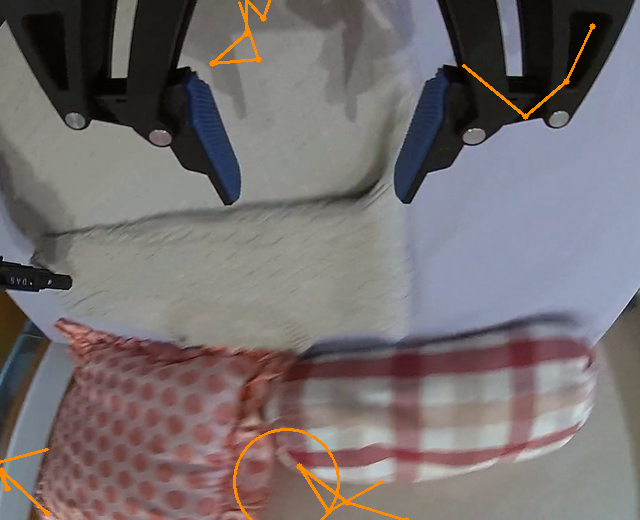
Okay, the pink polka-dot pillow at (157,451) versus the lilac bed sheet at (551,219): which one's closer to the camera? The lilac bed sheet is closer.
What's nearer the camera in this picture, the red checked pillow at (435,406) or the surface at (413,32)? The closer one is the surface at (413,32).
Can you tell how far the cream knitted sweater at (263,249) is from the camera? Estimated at 24.9 centimeters.
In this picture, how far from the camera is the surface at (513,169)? The depth is 18.8 centimeters.
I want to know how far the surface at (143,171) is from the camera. About 21.6 centimeters from the camera.
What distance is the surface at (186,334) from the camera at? Estimated at 38.2 centimeters.
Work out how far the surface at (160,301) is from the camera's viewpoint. Maybe 34.0 centimeters.
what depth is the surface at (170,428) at The depth is 32.8 centimeters.
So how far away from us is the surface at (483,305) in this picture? About 28.8 centimeters.
